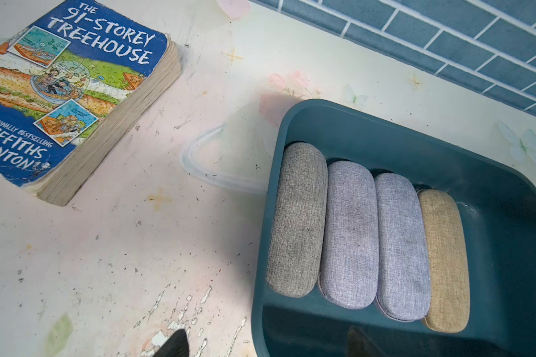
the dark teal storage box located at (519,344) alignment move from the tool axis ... Right by 292mm and down by 160mm.
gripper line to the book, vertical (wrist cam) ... Up by 87mm.
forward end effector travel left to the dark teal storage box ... 94mm.
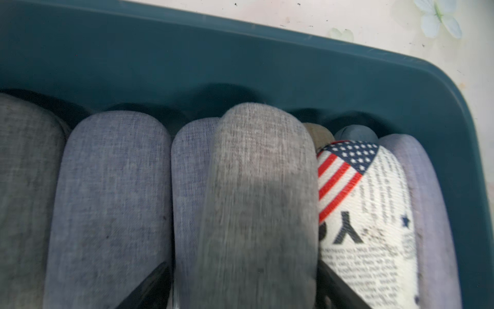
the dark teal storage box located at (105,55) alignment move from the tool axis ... Left by 69mm and up by 94mm.
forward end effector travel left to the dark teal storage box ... 39mm.
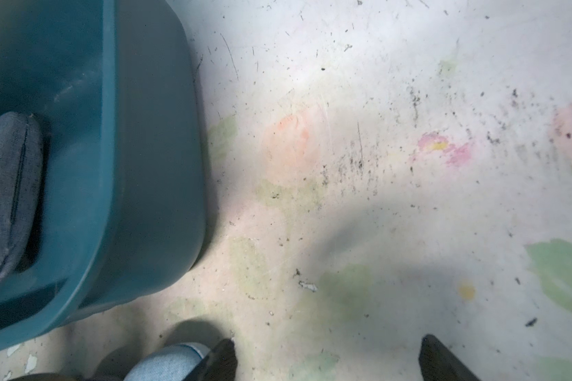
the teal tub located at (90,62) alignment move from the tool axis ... Left by 226mm and up by 109mm.
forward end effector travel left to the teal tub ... 199mm.
